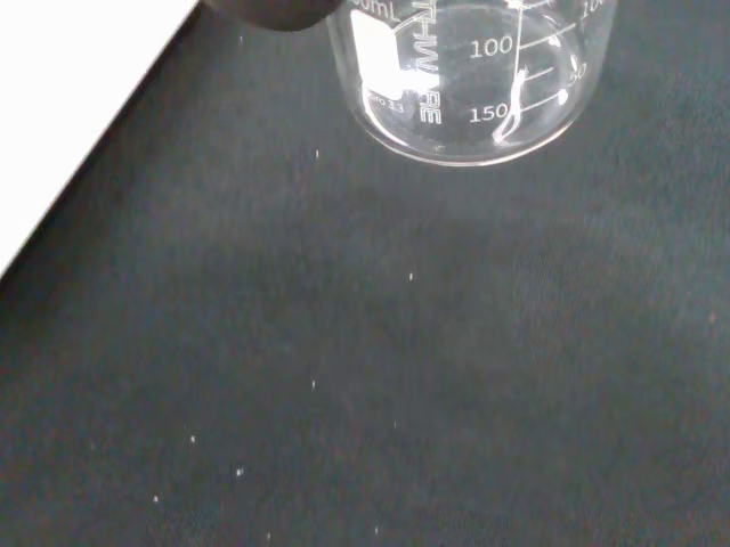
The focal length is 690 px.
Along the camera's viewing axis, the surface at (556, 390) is 17 cm out.
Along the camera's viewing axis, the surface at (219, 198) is 22 cm out.
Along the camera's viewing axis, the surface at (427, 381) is 18 cm out.
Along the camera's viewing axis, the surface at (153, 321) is 20 cm out.
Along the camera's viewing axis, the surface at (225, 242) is 21 cm out.
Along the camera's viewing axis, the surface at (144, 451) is 18 cm out.
